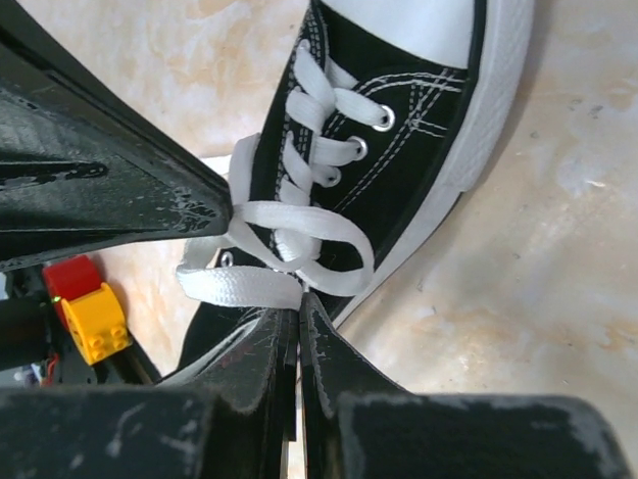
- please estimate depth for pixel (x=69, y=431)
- 3.1 cm
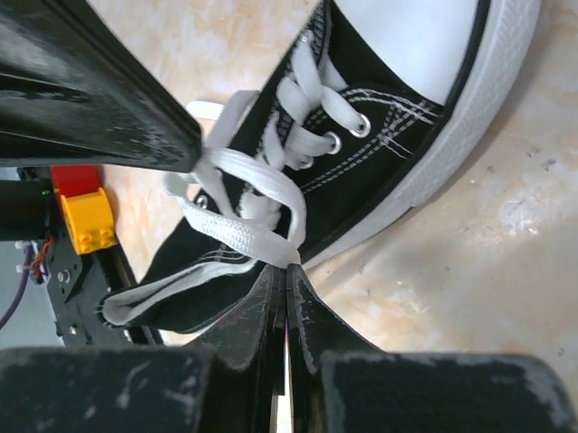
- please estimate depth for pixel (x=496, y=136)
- 14.8 cm
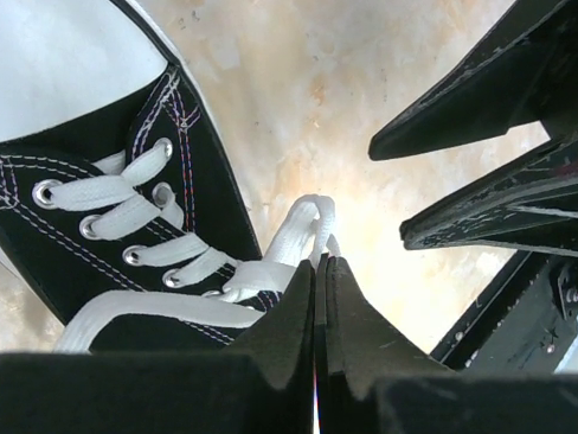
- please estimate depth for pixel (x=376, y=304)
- 31.7 cm
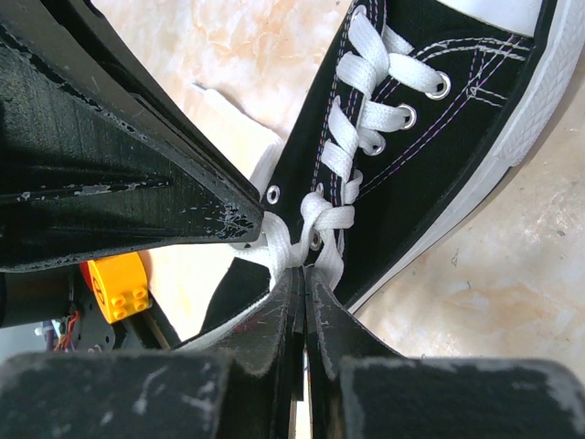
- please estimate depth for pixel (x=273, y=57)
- 23.2 cm
